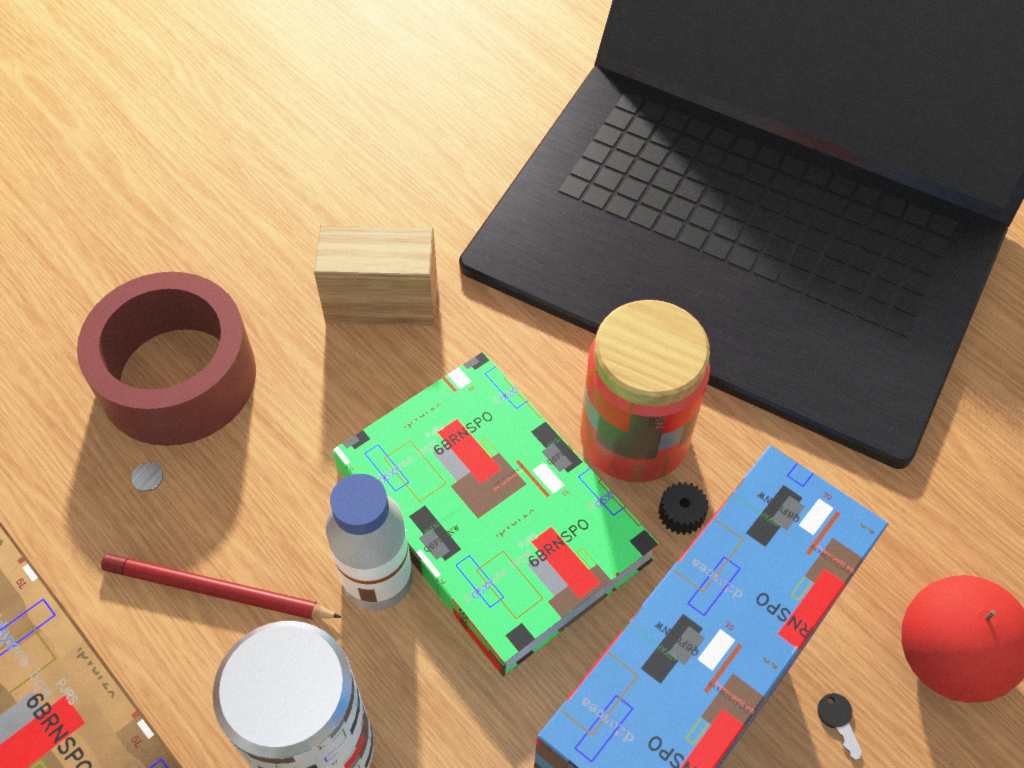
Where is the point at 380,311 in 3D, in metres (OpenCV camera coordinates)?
(-0.089, -0.049, 0.798)

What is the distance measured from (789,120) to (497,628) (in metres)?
0.447

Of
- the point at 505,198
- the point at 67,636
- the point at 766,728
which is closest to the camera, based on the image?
the point at 766,728

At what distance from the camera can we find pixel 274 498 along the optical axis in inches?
29.33

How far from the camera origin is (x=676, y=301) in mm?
810

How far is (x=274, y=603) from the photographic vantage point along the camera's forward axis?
69.9 centimetres

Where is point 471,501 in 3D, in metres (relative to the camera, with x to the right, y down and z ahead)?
(-0.024, 0.071, 0.717)

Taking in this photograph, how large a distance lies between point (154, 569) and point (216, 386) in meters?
0.116

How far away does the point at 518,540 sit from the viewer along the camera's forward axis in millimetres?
704

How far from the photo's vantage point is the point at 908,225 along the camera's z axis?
84.4 centimetres

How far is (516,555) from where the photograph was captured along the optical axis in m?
0.699

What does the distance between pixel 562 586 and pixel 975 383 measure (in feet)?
1.054

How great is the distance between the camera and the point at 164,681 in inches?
26.96

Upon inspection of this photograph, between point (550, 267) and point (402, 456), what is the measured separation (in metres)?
0.182

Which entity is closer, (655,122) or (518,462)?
(518,462)

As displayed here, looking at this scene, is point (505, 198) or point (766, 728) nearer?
point (766, 728)

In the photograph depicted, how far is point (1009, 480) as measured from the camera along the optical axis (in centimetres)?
75.5
